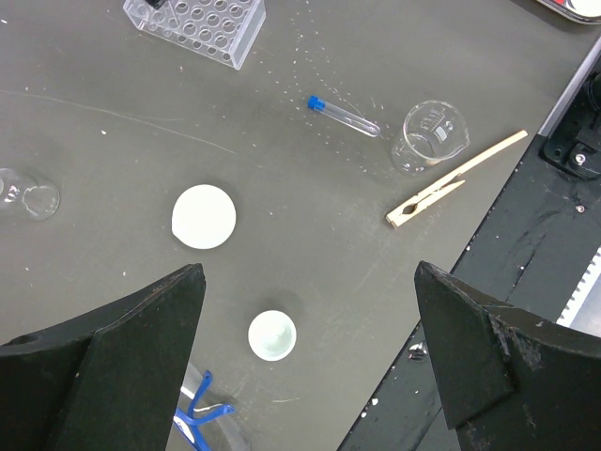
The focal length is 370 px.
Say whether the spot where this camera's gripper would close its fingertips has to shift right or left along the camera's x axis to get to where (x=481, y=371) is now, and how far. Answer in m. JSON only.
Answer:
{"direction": "right", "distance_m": 0.043}

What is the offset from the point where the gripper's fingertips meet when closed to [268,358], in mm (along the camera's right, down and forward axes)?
(-36, 104, 192)

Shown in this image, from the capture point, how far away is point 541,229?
38.6 cm

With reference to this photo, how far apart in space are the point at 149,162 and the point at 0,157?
0.171 metres

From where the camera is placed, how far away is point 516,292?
1.241 feet

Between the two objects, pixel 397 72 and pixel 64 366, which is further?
pixel 397 72

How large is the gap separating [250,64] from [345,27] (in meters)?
0.118

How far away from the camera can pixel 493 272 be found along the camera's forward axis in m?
0.383

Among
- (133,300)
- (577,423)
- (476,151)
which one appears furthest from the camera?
(476,151)

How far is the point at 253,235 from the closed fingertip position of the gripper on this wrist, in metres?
0.251

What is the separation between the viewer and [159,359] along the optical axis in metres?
0.107

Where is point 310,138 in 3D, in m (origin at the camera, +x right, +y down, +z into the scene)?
(0.006, -0.097, 0.406)

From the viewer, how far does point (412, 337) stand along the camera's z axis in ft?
1.240

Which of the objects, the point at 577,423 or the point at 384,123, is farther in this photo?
the point at 384,123

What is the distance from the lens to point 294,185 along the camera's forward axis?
40.0 centimetres

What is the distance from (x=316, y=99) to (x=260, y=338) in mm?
258

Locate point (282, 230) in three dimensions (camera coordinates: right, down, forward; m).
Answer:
(-0.025, 0.005, 0.394)

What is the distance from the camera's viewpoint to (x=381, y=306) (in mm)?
383

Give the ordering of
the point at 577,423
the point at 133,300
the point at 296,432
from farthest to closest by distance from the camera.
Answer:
the point at 296,432
the point at 133,300
the point at 577,423

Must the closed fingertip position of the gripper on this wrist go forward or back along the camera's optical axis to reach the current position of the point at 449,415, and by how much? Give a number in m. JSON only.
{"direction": "back", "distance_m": 0.037}

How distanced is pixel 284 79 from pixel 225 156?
0.110m

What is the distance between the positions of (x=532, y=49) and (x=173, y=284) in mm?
478

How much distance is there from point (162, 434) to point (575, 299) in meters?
0.420

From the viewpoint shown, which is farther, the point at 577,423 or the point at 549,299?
the point at 549,299

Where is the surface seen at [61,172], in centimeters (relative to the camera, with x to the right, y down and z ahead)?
(-27.2, -6.0, 40.6)

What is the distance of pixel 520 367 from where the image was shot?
7.4cm

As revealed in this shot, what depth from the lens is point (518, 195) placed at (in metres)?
0.392
